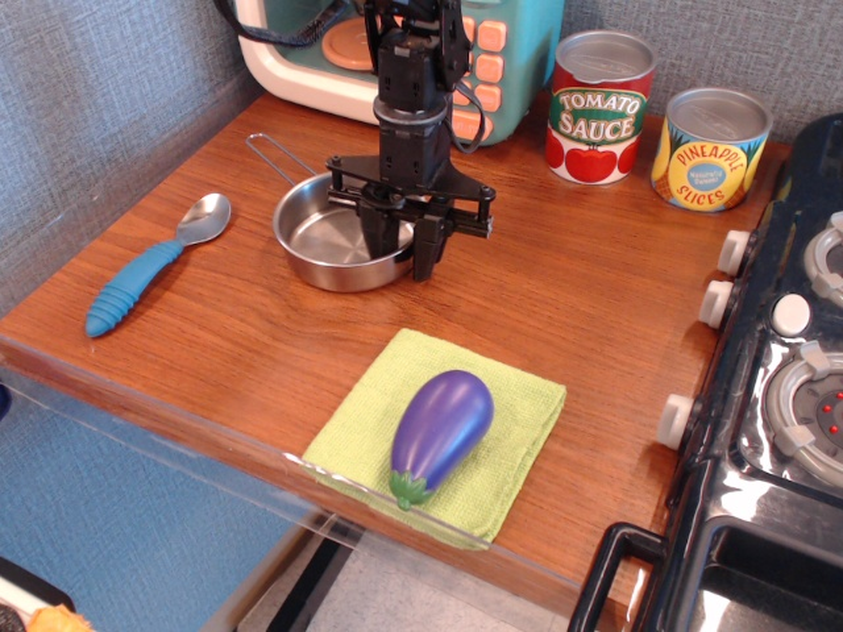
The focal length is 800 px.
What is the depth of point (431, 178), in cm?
46.5
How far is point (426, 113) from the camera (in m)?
0.429
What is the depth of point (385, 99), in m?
0.432
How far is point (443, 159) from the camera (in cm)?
47.9
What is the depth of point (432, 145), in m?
0.451
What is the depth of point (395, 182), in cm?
46.2
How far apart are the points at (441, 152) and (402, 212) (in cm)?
4.3
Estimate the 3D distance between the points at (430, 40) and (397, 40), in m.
0.017
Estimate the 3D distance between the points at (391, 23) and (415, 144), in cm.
6.6
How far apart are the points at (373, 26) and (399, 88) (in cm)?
3.4
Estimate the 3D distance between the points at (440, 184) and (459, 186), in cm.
1.1
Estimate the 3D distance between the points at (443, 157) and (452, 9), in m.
0.098
